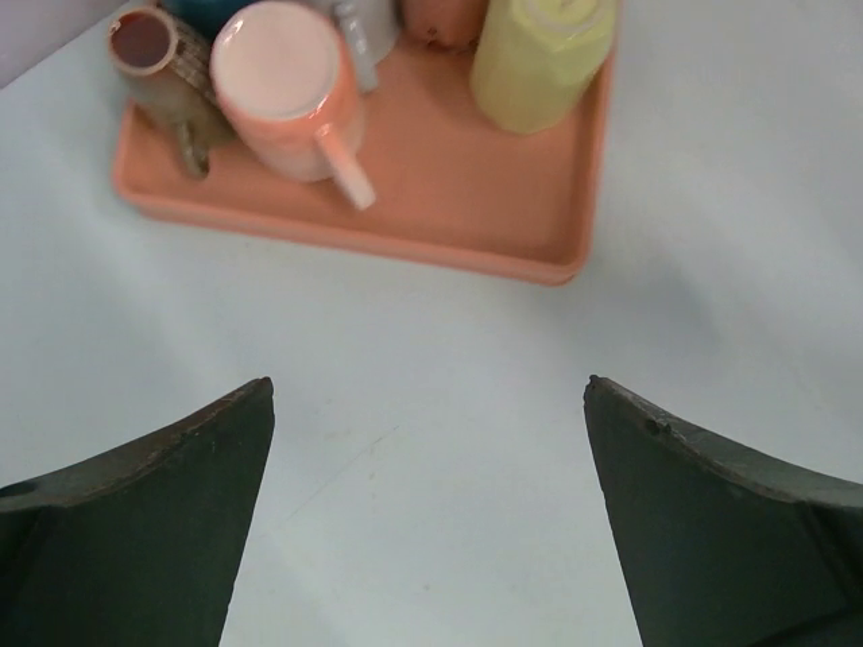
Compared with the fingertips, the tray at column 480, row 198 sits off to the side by 36 mm right.
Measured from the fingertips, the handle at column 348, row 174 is 230 mm away.
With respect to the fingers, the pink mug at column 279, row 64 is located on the left.
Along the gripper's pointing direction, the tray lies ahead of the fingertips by 247 mm.
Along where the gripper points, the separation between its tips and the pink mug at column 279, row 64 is 233 mm.
